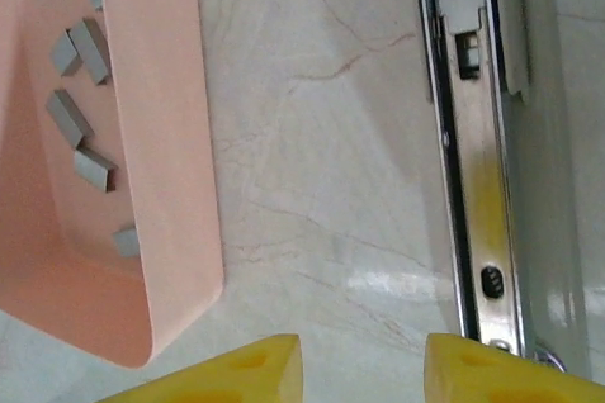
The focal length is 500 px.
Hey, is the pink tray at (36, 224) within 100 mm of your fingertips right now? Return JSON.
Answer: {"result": false}
